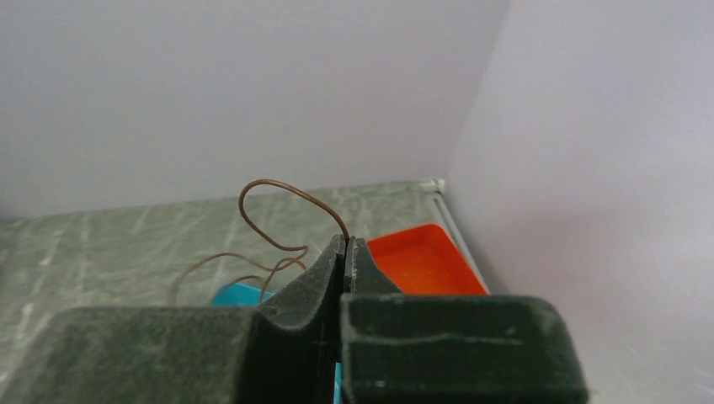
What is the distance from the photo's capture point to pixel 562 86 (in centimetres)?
42.5

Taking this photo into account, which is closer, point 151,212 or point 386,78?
point 386,78

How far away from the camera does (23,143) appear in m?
0.483

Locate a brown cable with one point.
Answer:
(270,182)

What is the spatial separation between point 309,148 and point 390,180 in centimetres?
17.8

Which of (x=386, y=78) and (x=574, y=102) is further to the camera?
(x=386, y=78)

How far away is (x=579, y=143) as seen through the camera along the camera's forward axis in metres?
0.409

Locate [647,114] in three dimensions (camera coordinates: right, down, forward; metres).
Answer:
(0.262, -0.080, 0.334)

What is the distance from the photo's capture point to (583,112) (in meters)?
0.399

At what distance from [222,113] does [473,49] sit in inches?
14.78

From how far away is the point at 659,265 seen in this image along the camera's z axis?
337 millimetres

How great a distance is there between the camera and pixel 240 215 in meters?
0.610

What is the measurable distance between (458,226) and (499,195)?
0.486 feet

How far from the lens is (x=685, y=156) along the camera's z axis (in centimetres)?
30.6

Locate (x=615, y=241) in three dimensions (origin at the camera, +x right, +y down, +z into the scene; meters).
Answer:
(0.263, 0.043, 0.378)

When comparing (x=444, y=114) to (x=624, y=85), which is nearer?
(x=624, y=85)

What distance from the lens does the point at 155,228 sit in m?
0.574

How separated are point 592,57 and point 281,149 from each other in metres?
0.433
